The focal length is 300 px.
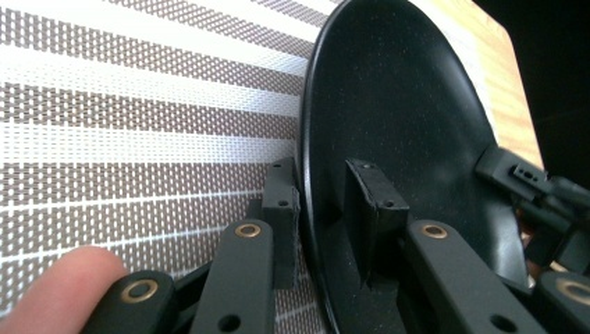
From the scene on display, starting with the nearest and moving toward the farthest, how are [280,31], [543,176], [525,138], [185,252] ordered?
[185,252] → [280,31] → [543,176] → [525,138]

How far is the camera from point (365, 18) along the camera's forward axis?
6.22 inches

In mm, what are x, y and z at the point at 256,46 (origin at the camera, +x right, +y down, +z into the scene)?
(-18, -57, 142)

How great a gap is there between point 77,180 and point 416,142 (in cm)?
17.9

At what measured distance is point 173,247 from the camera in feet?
0.336

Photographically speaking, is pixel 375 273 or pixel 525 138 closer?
pixel 375 273

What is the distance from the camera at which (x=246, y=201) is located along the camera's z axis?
124mm

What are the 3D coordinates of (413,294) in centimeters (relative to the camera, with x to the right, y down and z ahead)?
(2.8, 3.0, 7.1)

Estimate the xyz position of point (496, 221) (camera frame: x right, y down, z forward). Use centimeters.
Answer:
(14.3, 3.9, 21.4)

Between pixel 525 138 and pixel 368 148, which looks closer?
pixel 368 148

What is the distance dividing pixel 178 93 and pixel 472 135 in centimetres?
20.1

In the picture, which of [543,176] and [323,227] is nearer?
[323,227]

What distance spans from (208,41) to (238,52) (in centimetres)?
1.4

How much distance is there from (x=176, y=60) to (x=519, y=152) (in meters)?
0.416

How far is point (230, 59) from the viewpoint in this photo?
0.131 m

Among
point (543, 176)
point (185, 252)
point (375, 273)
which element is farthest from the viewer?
point (543, 176)

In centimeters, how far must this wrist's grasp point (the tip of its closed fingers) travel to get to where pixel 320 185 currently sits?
0.2

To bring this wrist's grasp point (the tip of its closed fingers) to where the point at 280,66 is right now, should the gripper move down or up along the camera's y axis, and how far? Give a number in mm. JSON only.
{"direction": "up", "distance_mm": 57}

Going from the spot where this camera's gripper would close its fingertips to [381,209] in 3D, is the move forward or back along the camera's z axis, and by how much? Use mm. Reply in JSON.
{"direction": "back", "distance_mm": 39}

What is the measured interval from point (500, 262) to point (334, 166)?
15.9 cm

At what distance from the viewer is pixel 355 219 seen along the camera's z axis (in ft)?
0.308

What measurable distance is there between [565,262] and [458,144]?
11.3cm

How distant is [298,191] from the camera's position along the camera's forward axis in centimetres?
8.7

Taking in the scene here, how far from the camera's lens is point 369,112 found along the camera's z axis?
0.559ft

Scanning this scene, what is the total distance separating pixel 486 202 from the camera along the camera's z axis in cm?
21.5

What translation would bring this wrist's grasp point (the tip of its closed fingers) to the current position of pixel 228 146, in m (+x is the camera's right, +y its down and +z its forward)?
(-0.037, -0.016, 0.010)

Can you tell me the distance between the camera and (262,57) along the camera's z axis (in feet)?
0.468
